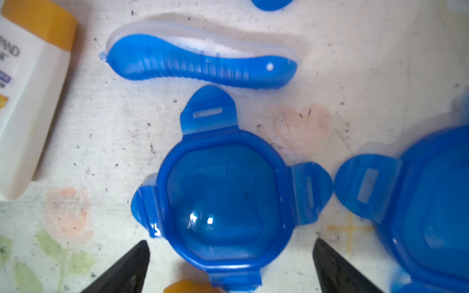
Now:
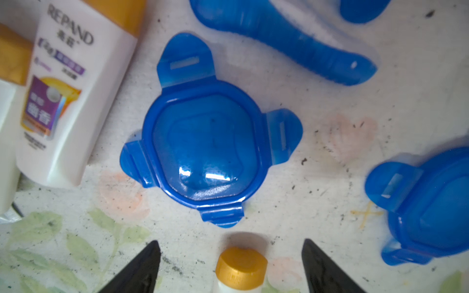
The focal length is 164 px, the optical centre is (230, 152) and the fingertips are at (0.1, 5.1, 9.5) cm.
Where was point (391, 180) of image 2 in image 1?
[365, 178]
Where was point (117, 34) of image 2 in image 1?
[41, 45]
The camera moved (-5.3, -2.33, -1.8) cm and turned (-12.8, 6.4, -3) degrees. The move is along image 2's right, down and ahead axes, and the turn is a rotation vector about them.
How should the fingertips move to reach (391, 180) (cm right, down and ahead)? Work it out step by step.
Same point in image 1: (365, 178)
Lens distortion: small
With the camera's turn undone = (365, 178) rotated by (12.8, -6.4, 3) degrees = (335, 146)
Disparity in x = 335 - 391 = -56 px
Pixels from centre = 335 - 230 = 105 px
Depth = (focal length * move right - pixels from centre * move ahead) / disparity = (164 * (-5.3) - 105 * (-1.8)) / (-56) = (-869.2 - (-189)) / (-56) = -680.2 / (-56) = 12.1 cm
Right of the camera: about 12.0 cm
Down from the camera: about 1.9 cm
From the fingertips = (right, down, depth) - fingertips = (12.0, 1.9, 12.1) - (0.1, 5.1, 9.5) = (11.9, -3.2, 2.6) cm
Between the fingers? no
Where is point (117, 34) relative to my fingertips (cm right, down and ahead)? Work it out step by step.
Same point in image 1: (41, 45)
Lens distortion: small
With the camera's turn undone = (41, 45) rotated by (12.8, -6.4, 3) degrees = (-56, -62)
Disparity in x = -56 - 117 = -173 px
Pixels from centre = -56 - 230 = -286 px
Depth = (focal length * move right - pixels from centre * move ahead) / disparity = (164 * (-5.3) - (-286) * (-1.8)) / (-173) = (-869.2 - 514.8) / (-173) = -1384 / (-173) = 8.0 cm
Right of the camera: about -5.5 cm
Down from the camera: about -5.4 cm
From the fingertips = (right, down, depth) - fingertips = (-5.5, -5.4, 8.0) - (0.1, 5.1, 9.5) = (-5.6, -10.5, -1.5) cm
Between the fingers? no
